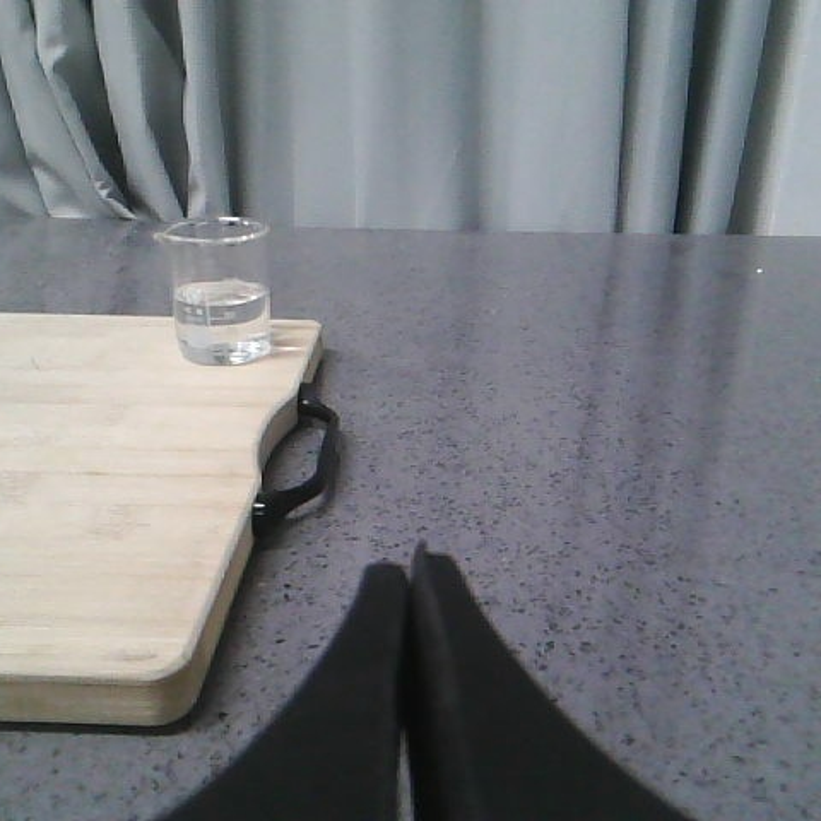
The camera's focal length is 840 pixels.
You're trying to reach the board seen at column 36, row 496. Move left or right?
That's left.
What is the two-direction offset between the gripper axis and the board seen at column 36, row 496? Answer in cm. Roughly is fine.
It's 12 centimetres left and 6 centimetres down.
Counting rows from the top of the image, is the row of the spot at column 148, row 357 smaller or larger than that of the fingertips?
The row number is smaller for the spot at column 148, row 357.
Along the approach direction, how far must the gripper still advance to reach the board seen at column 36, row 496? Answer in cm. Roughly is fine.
Looks like 15 centimetres.
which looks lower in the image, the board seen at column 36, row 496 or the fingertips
The fingertips are lower in the image.
